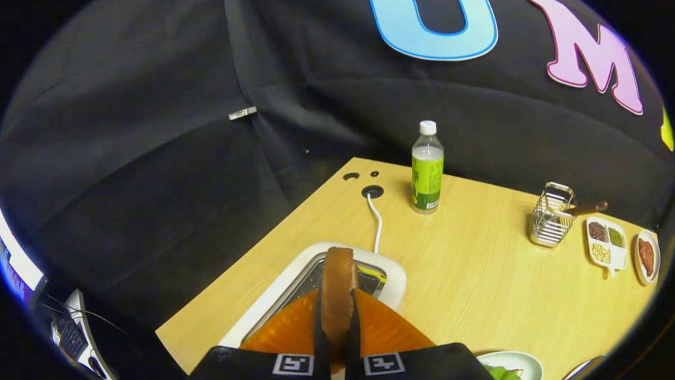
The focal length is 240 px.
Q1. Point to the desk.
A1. (485, 276)

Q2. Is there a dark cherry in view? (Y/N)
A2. N

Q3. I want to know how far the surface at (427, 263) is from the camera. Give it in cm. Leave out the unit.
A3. 36.3

